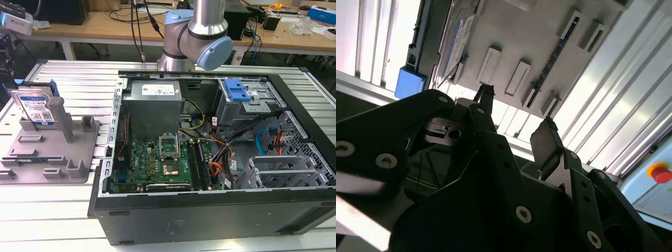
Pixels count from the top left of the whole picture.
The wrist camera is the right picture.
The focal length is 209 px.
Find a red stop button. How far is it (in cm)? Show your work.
Pixel: (659, 172)
Endpoints: (659, 162), (659, 183)
Apparent span = 183 - 162 = 21 px
Physical span: about 3.6 cm
Depth = focal length * physical span / apparent span = 209 * 3.6 / 21 = 35.8 cm
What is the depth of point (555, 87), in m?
0.324
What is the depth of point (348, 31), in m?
0.296
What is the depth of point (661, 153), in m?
0.354
